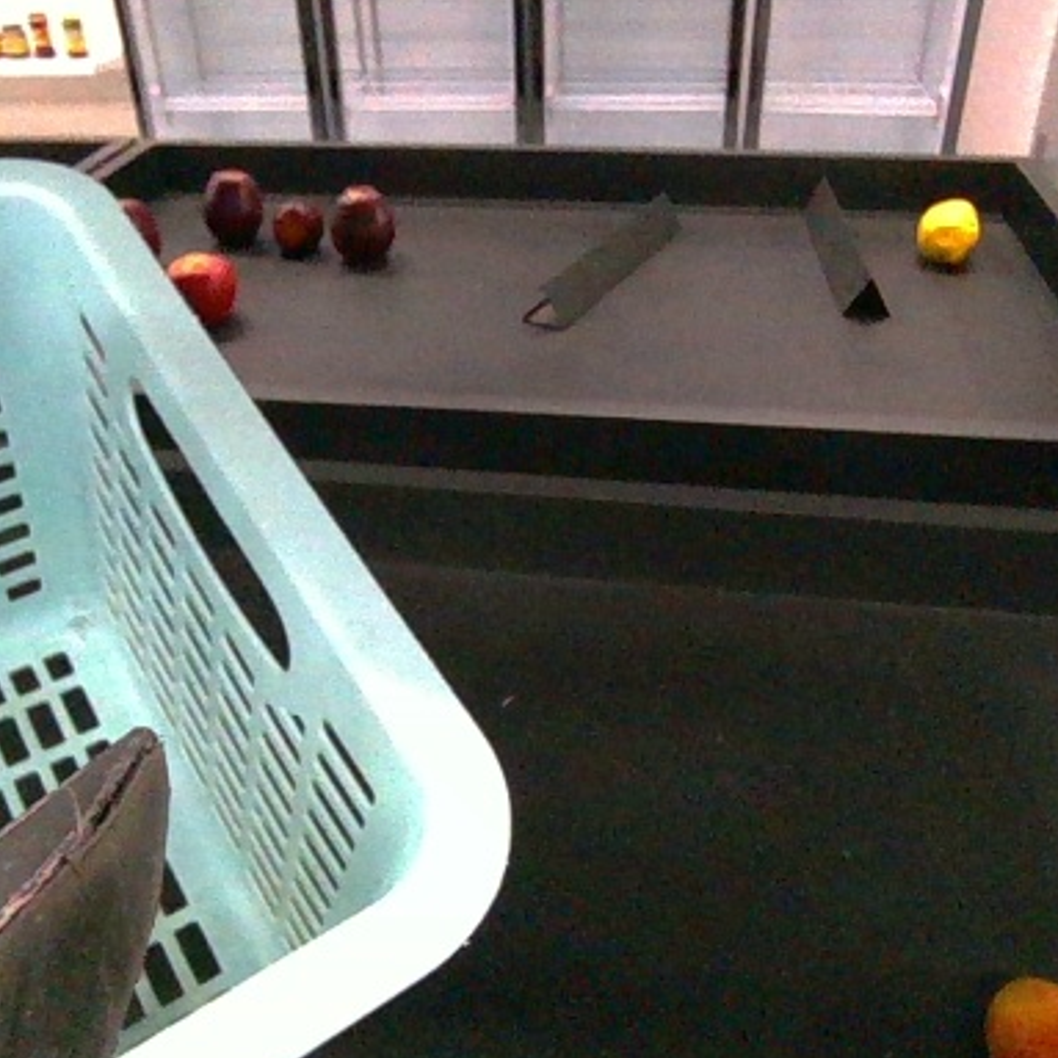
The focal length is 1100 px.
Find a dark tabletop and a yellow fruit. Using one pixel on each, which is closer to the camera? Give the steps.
Dark tabletop: at (752, 738), depth ~ 68.2 cm
Yellow fruit: at (948, 230), depth ~ 126.9 cm
Compare the depths: 68.2 < 126.9
Closer to the camera: dark tabletop
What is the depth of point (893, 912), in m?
0.57
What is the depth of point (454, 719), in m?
0.23
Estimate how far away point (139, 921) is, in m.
0.09
